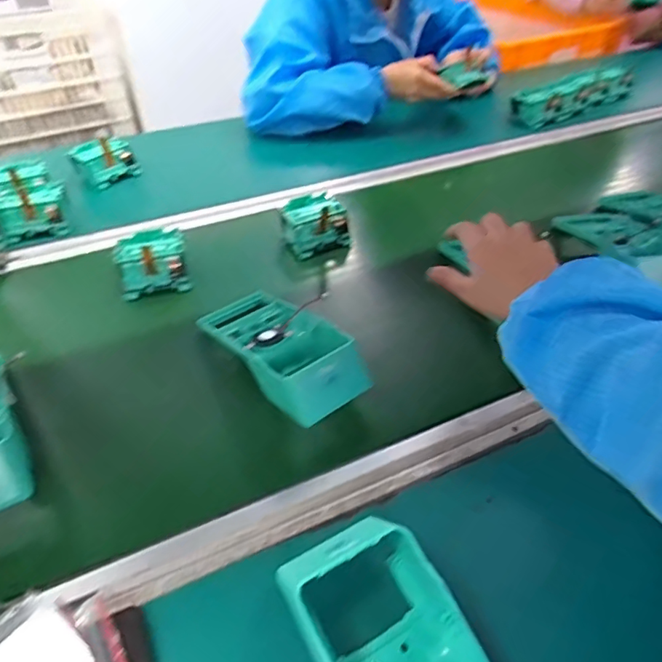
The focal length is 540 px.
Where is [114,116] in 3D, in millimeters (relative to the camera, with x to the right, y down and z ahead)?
(-622, -618, 1538)

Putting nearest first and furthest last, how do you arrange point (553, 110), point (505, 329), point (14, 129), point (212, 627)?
point (212, 627) < point (505, 329) < point (553, 110) < point (14, 129)

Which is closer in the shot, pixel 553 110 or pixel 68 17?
pixel 553 110

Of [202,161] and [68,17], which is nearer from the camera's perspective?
[202,161]

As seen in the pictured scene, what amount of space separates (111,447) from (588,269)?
40.4 centimetres

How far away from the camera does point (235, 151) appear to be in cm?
92.0

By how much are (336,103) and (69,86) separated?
0.873 meters

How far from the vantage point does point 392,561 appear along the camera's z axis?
36.0 centimetres

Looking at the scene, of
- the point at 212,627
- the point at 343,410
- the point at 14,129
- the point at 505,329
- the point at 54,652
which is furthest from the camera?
the point at 14,129

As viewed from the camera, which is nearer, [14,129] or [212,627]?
[212,627]

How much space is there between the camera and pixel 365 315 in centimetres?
69.9

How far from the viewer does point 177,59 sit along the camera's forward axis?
1.277 meters

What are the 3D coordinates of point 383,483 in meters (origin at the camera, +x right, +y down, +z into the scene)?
(0.042, 0.120, 0.422)

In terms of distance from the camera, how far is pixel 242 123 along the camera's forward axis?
0.897 m

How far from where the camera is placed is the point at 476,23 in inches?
40.41

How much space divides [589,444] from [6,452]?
16.86 inches

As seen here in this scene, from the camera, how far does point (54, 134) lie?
140.3cm

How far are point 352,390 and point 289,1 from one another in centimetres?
72.9

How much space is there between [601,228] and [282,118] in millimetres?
524

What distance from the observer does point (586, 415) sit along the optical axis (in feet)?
1.247

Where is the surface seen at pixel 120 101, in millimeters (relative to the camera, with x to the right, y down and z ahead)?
(-600, -654, 1524)

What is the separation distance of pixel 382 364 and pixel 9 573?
47.7 cm

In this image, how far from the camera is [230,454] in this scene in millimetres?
456
